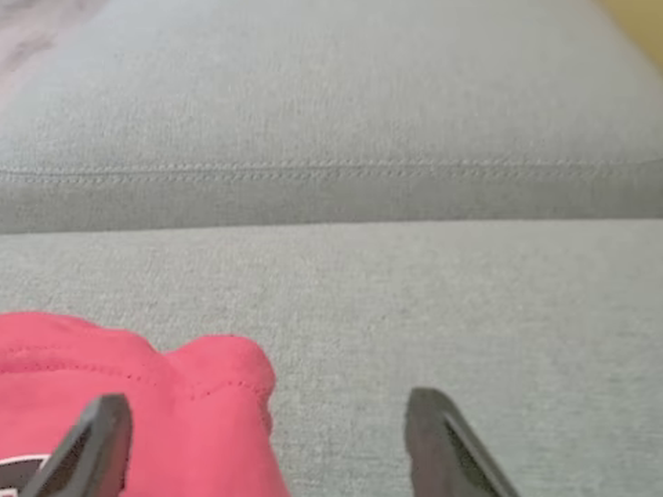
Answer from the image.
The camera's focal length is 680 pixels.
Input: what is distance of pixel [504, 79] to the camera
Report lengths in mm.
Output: It's roughly 523 mm from the lens.
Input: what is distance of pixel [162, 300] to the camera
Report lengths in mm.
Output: It's roughly 268 mm from the lens.
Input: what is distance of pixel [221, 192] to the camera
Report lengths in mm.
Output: It's roughly 477 mm from the lens.
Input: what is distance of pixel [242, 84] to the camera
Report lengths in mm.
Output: It's roughly 527 mm from the lens.
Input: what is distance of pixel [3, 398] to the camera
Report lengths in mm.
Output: It's roughly 143 mm from the lens.
